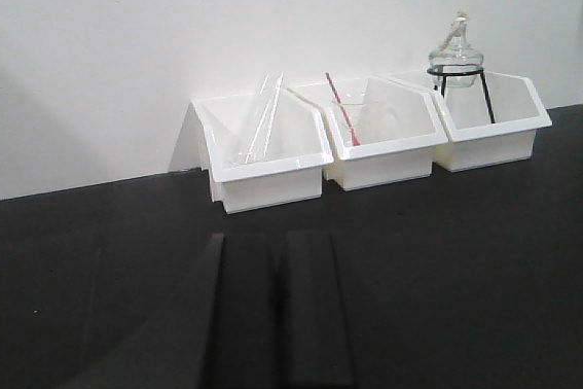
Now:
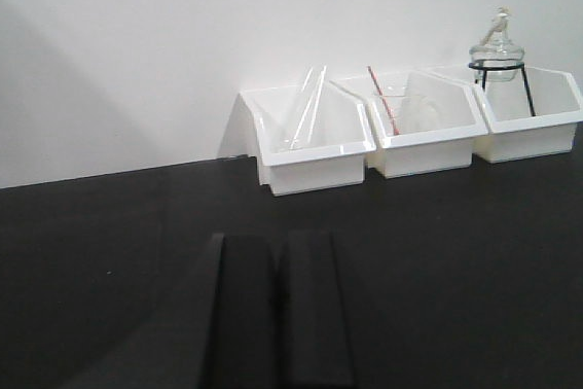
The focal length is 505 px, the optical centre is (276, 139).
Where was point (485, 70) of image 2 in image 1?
[445, 76]
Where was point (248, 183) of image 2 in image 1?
[199, 200]
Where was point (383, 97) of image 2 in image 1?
[341, 105]
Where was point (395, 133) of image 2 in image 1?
[354, 143]
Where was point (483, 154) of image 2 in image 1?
[443, 163]
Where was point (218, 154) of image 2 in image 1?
[169, 168]
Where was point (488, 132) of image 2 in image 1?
[448, 140]
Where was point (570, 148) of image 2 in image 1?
[529, 155]
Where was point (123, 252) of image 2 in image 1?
[56, 284]
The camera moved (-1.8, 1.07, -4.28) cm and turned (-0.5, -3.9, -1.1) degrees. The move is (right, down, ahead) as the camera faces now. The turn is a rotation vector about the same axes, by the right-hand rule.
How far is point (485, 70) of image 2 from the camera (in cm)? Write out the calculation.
Same point in image 1: (445, 76)
Lens distortion: small
Without the rotation = (445, 76) rotated by (0.5, 3.9, 1.1) degrees = (486, 74)
Disparity in y = 74 − 70 = 4 px, too small to triangulate
Estimated depth ≈ 76.0 cm
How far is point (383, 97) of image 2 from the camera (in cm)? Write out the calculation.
Same point in image 1: (341, 105)
Lens distortion: small
Without the rotation = (341, 105) rotated by (0.5, 3.9, 1.1) degrees = (377, 102)
Disparity in x = 377 − 383 = -6 px, too small to triangulate
Estimated depth ≈ 86.8 cm
